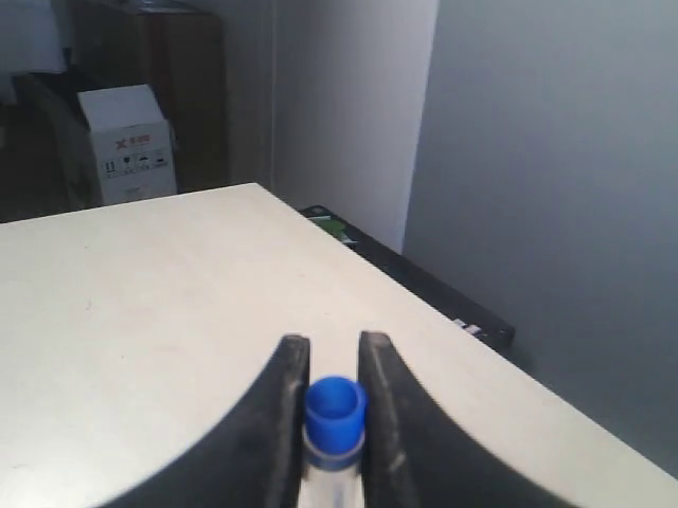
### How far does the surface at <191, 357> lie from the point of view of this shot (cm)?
47.6

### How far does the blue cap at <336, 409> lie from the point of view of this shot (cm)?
9.7

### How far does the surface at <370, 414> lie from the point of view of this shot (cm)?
9.5

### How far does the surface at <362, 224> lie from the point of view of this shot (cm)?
123.4

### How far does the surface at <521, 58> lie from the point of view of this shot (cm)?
75.9

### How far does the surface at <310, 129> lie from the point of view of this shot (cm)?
134.6

